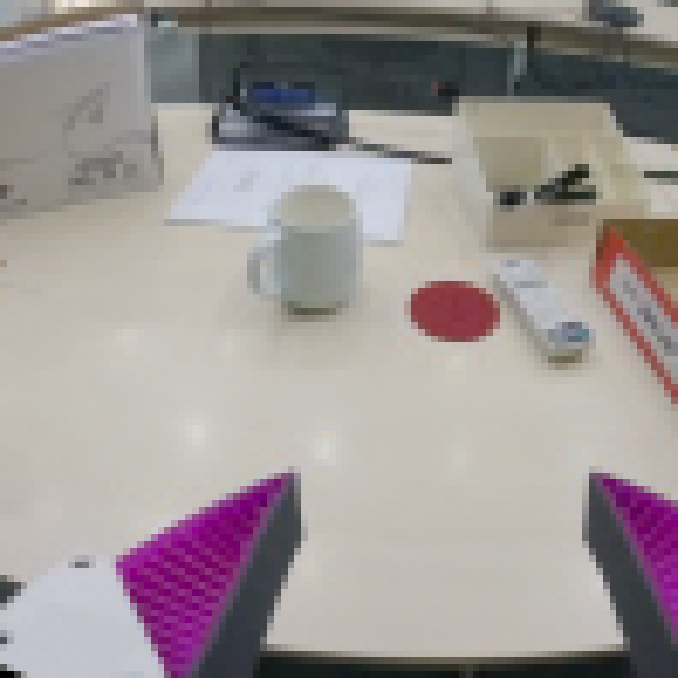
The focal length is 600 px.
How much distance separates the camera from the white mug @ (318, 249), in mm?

533 mm.

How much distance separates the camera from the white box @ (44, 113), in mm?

646 mm.

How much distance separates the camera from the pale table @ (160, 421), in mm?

491 mm.

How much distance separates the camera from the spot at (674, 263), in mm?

634 mm.

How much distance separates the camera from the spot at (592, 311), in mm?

592 mm.

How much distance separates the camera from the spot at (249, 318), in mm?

586 mm.

